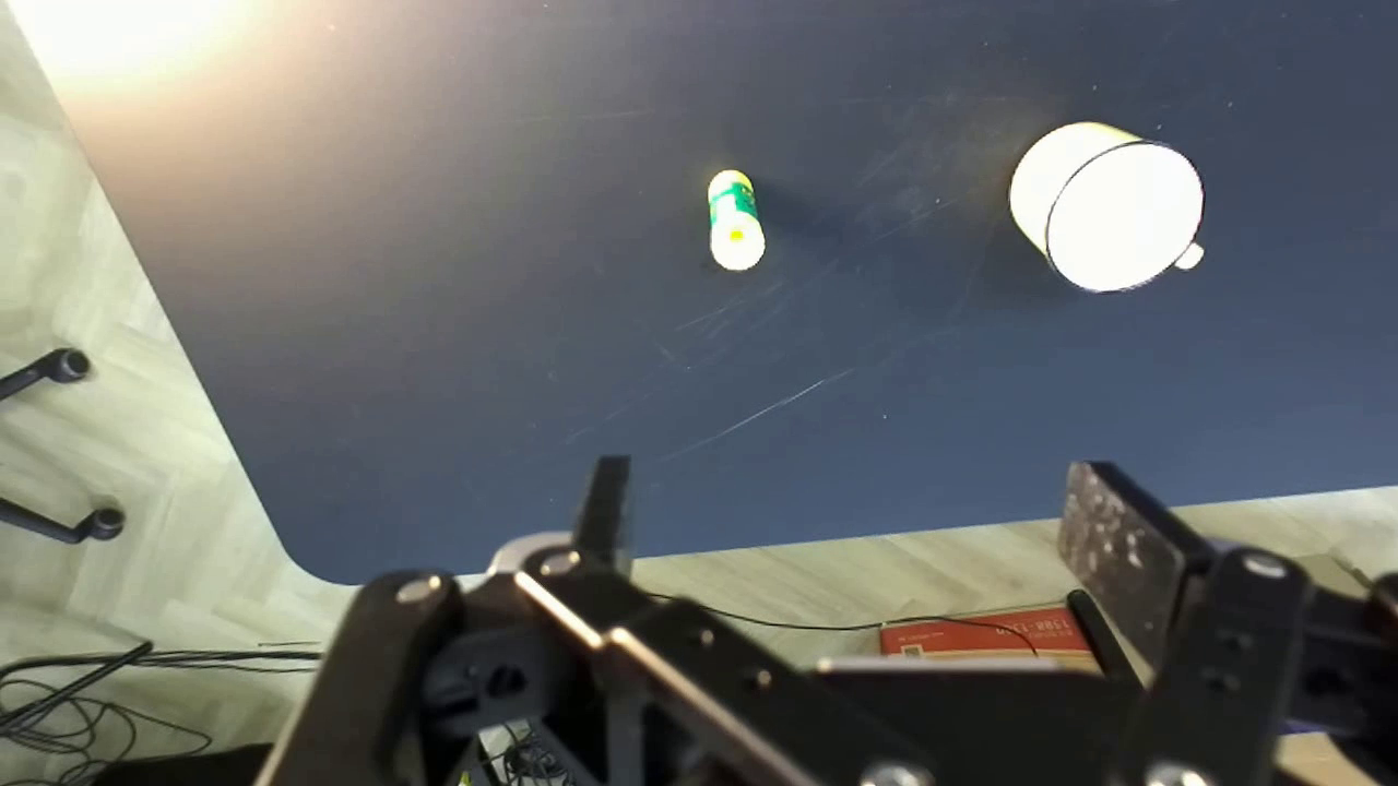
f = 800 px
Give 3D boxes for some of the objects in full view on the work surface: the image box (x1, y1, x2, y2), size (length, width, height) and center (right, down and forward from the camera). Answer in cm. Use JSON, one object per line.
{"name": "green white glue stick", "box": [708, 170, 765, 271], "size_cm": [3.2, 2.9, 11.7], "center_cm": [2.3, -11.6, 52.0]}
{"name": "white enamel mug", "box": [1009, 122, 1204, 291], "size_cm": [9.4, 9.3, 9.3], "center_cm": [25.4, -12.9, 52.6]}

